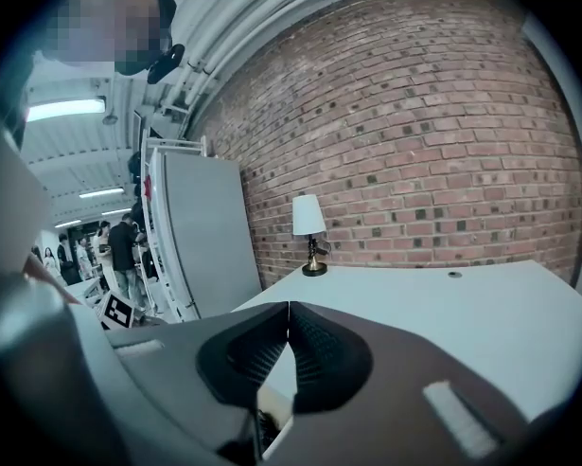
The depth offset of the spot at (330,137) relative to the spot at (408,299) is 26 centimeters.
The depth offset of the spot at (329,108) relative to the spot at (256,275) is -47 centimeters.
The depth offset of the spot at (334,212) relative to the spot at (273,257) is -32 centimeters.
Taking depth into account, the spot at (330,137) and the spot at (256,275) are 100 centimeters apart.
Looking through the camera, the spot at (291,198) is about 82 centimeters away.
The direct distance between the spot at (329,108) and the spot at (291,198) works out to 52 centimeters.
